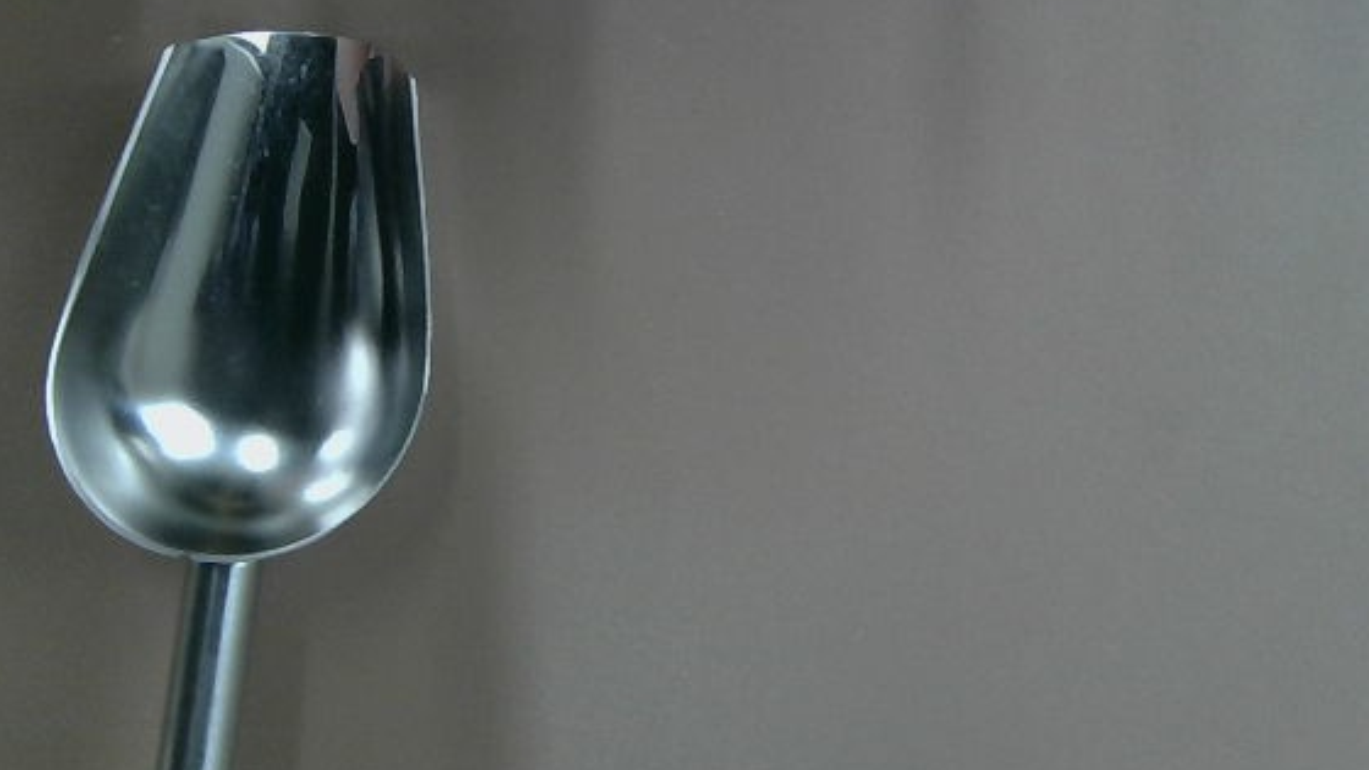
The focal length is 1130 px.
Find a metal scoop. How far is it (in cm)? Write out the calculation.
Location: (238, 375)
Endpoints: (49, 372), (382, 483)
Apparent span = √((382 - 49)² + (483 - 372)²) = 351 px
Actual span ≈ 9.2 cm
Distance from the camera = focal length × actual span / apparent span = 1130 × 9.2 / 351 = 29.6 cm
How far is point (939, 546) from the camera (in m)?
0.347
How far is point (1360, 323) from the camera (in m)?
0.352
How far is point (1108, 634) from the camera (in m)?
0.350
